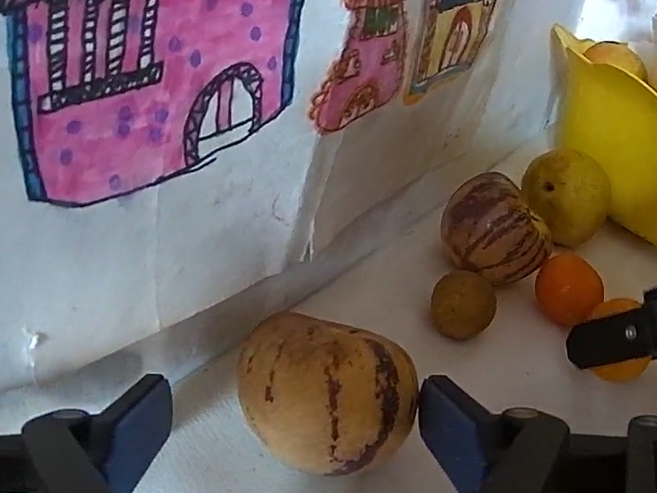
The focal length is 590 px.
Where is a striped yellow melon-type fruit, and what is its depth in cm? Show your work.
Location: (491, 234)
Edge pixels: (458, 189), (525, 275)
Apparent span = √((525 − 458)² + (275 − 189)²) = 109 px
Real span ≈ 4.9 cm
Depth = focal length × real span ÷ apparent span = 590 × 4.9 ÷ 109 = 26.5 cm
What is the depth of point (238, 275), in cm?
16.0
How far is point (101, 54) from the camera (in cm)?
10.1
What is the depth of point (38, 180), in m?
0.102
